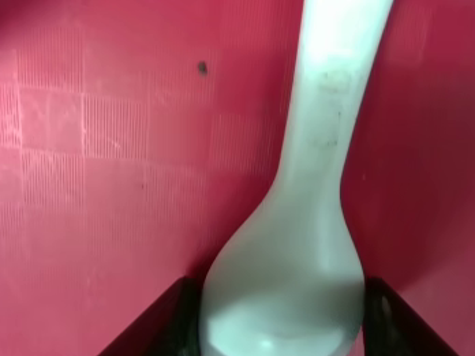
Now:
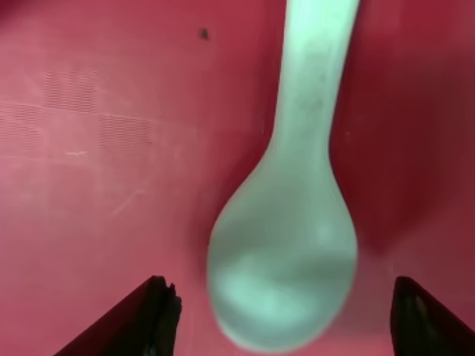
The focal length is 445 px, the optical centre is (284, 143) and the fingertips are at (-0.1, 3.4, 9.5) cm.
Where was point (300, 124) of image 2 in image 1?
[310, 163]
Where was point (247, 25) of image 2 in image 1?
[251, 57]
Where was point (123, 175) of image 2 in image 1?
[111, 220]
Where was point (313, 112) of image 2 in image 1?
[325, 150]
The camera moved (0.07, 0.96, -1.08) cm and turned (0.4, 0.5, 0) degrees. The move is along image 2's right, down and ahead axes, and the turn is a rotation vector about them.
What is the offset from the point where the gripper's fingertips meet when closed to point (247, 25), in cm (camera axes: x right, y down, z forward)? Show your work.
Match in image 1: (251, 57)
Lens distortion: small
With the camera's turn undone = (251, 57) rotated by (-0.4, -0.5, 0) degrees = (247, 60)
Shift in y = 60 - 25 = 35 px
Pixels from centre = 60 - 143 = -83 px
Depth = (focal length · move down - pixels from centre · move ahead) / shift = (445 · 0.96 - (-83) · (-1.08)) / 35 = (427.2 - 89.64) / 35 = 337.56 / 35 = 9.6 cm
Right of the camera = (x - centre x) · depth / focal length = (247 - 284) · 9.6 / 445 = -0.8 cm
Down from the camera = (y - centre y) · depth / focal length = (25 - 143) · 9.6 / 445 = -2.5 cm
From the fingertips = (right, down, depth) - fingertips = (-0.8, -2.5, 9.6) - (-0.1, 3.4, 9.5) = (-0.7, -5.9, 0.1) cm
Would the fingertips close on that exact spot? no
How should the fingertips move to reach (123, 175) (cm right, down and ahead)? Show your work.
Match in image 1: (111, 220)
Lens distortion: small
With the camera's turn undone = (111, 220) rotated by (-0.4, -0.5, 0) degrees = (106, 223)
Shift in y = 223 - 175 = 48 px
Pixels from centre = 223 - 143 = 80 px
Depth = (focal length · move down - pixels from centre · move ahead) / shift = (445 · 0.96 - 80 · (-1.08)) / 48 = (427.2 - (-86.4)) / 48 = 513.6 / 48 = 10.7 cm
Right of the camera = (x - centre x) · depth / focal length = (123 - 284) · 10.7 / 445 = -3.9 cm
Down from the camera = (y - centre y) · depth / focal length = (175 - 143) · 10.7 / 445 = 0.8 cm
From the fingertips = (right, down, depth) - fingertips = (-3.9, 0.8, 10.7) - (-0.1, 3.4, 9.5) = (-3.8, -2.6, 1.2) cm
Would the fingertips close on that exact spot? no
